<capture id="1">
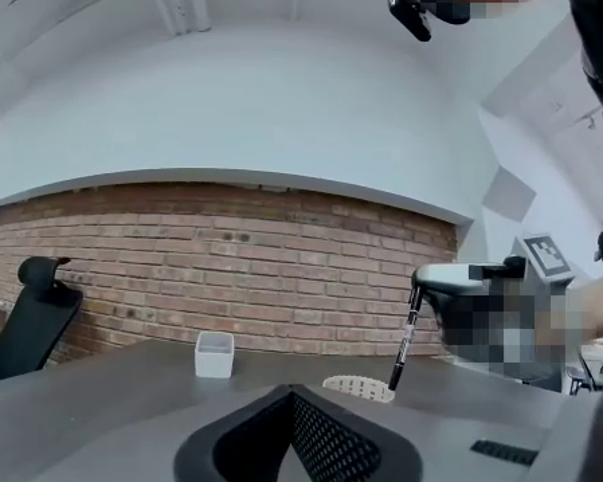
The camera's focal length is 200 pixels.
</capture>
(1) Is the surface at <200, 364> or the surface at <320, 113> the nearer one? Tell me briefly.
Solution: The surface at <200, 364>, I think.
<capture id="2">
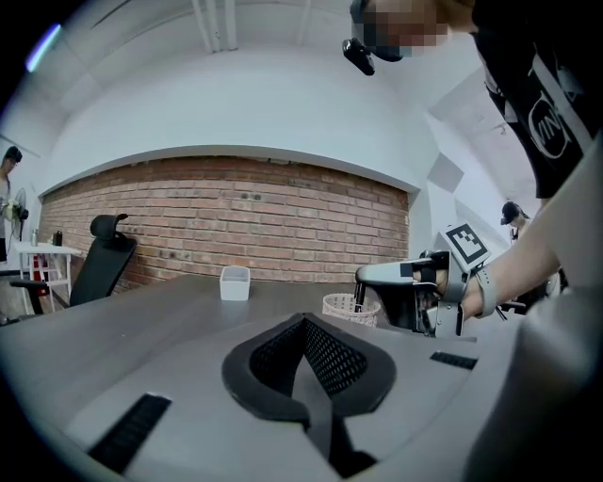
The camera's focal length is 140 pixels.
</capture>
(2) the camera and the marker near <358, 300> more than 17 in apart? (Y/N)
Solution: N
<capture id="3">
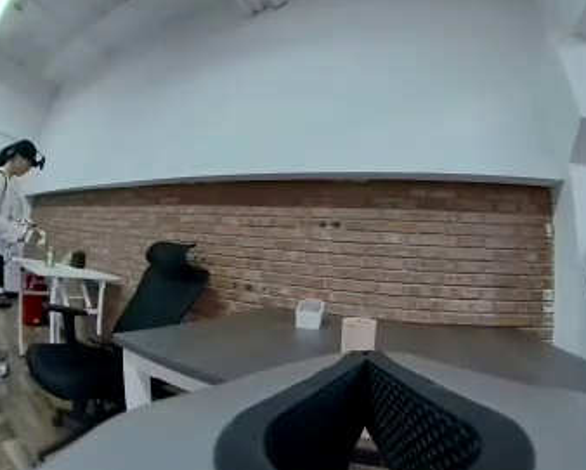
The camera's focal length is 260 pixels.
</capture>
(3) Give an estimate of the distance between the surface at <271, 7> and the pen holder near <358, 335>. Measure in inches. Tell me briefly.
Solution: I get 88.4 in.
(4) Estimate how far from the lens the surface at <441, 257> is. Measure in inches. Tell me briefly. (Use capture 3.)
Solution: Estimated at 42.2 in.
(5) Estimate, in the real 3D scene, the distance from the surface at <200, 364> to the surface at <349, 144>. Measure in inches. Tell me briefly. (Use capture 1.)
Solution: About 38.5 in.
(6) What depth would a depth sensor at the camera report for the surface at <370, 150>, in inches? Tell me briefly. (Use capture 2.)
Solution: 29.5 in from the camera.
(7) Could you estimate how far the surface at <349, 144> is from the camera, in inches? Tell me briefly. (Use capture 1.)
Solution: Roughly 34.6 in from the viewpoint.
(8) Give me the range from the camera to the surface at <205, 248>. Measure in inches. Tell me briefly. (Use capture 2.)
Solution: That's 26.9 in.
